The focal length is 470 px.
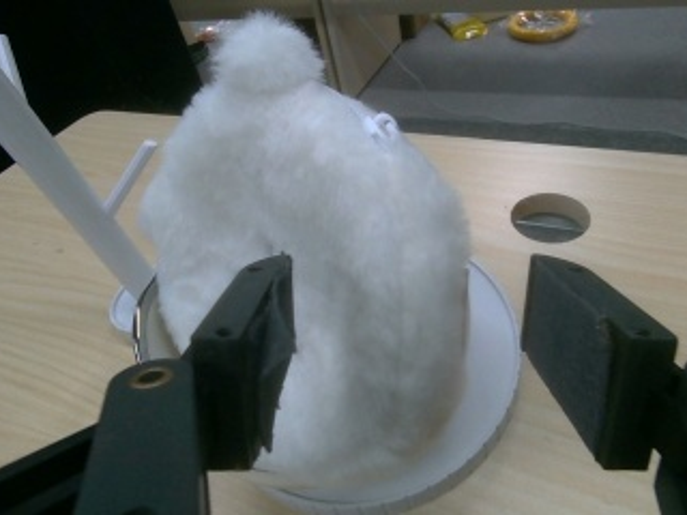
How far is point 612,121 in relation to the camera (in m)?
1.419

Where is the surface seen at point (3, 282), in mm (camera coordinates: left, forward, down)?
(267, 378, 19)

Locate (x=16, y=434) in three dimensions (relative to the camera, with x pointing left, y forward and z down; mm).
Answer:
(186, 274, 101)

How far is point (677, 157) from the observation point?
12.57 inches

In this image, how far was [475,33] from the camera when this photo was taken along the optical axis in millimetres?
2000

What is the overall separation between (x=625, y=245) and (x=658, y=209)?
4.1cm

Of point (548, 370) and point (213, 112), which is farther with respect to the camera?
point (213, 112)

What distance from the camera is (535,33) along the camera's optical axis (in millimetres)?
1832

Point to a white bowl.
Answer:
(486, 387)

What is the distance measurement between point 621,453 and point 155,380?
7.3 cm

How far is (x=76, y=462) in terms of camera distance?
2.52 inches

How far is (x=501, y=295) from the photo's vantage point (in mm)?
259

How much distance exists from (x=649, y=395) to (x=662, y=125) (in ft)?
5.388

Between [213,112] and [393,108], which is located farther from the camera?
[393,108]

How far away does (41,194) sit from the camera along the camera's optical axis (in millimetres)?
463

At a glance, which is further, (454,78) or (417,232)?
(454,78)

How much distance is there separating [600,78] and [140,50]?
1.472m

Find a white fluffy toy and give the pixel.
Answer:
(320, 267)

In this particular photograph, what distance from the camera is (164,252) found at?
18.9 centimetres
